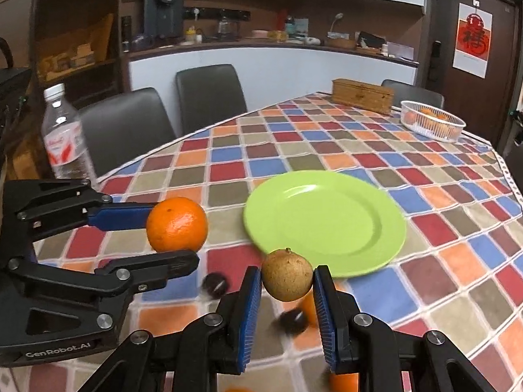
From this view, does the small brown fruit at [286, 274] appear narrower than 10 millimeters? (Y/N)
N

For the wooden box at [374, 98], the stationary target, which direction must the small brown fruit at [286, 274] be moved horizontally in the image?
Right

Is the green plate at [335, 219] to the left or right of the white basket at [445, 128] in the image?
Left

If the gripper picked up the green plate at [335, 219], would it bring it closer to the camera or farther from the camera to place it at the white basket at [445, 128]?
Farther

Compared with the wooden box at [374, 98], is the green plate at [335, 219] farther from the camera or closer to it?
Closer

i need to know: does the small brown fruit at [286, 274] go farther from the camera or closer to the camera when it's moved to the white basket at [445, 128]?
Farther

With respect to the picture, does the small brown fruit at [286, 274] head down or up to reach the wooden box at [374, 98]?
Up

